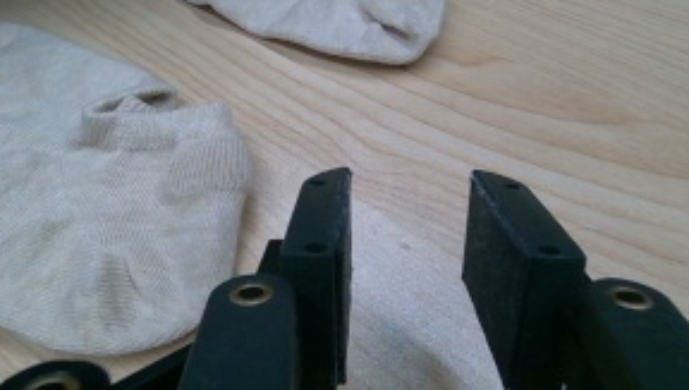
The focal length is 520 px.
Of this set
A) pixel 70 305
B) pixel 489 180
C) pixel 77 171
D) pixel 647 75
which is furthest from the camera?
pixel 647 75

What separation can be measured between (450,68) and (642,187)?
76 mm

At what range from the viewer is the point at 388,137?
0.165 metres

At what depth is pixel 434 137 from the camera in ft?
0.541

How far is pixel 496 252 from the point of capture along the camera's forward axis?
0.084 m

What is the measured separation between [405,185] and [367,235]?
0.021 m

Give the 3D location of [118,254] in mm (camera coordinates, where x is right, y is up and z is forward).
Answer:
(-58, -15, 135)

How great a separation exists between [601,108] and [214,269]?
0.135 metres

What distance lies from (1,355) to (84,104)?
0.086 meters

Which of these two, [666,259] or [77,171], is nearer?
[666,259]

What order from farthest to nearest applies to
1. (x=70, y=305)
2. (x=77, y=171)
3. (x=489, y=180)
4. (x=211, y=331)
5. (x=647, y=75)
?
(x=647, y=75), (x=77, y=171), (x=70, y=305), (x=489, y=180), (x=211, y=331)

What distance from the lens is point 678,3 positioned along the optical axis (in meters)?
0.210

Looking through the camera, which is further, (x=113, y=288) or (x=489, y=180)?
(x=113, y=288)

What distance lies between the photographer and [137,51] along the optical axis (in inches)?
7.71

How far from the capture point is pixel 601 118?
0.554 ft

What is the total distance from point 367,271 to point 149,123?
7.9 cm

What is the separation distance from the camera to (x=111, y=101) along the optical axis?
0.162 meters

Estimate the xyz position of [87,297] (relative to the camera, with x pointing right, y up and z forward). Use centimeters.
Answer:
(-6.2, -2.5, 12.7)

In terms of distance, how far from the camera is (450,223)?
14.4 cm

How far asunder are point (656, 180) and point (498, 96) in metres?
0.056

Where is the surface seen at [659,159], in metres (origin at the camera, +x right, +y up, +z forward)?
(0.098, 0.011, 0.158)

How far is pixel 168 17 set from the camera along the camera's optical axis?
0.208 meters

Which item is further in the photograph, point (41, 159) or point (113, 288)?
point (41, 159)
